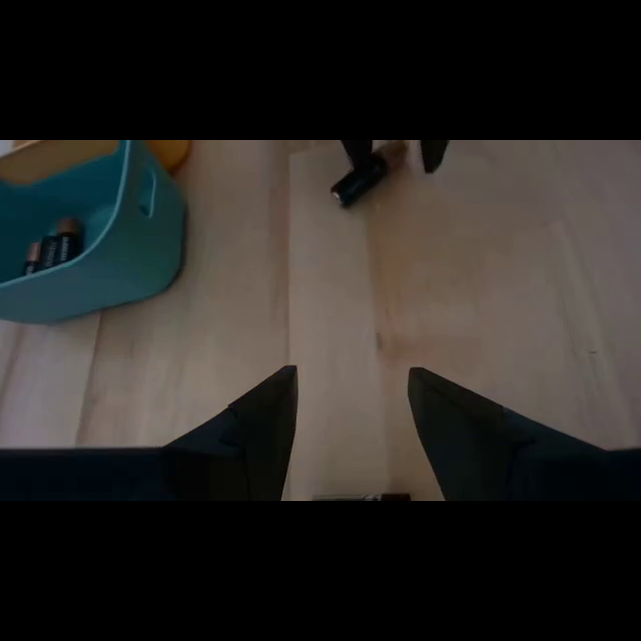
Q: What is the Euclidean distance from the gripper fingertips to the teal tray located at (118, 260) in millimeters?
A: It measures 142mm.
